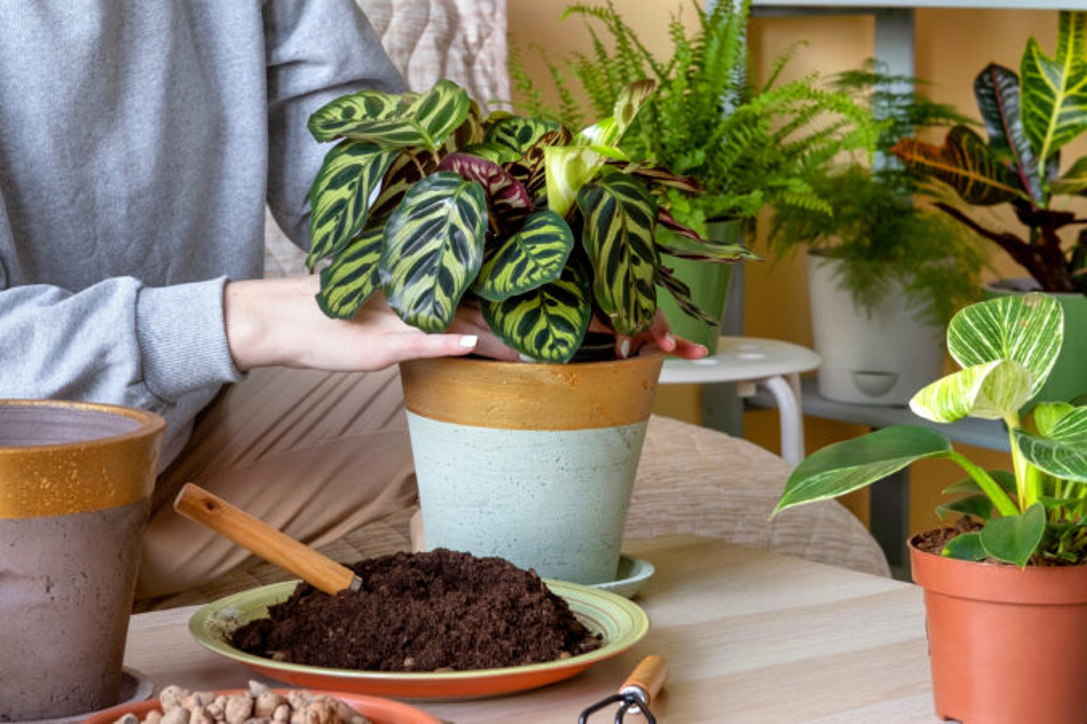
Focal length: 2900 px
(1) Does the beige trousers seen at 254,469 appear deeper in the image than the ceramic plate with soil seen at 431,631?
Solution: Yes
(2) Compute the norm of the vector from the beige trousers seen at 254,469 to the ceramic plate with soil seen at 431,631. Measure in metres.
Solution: ~0.53m
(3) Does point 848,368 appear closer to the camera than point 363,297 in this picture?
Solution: No
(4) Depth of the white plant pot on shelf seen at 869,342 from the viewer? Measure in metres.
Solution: ~3.23m
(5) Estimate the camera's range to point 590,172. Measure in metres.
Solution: ~1.62m
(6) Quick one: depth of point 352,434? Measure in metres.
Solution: ~2.07m
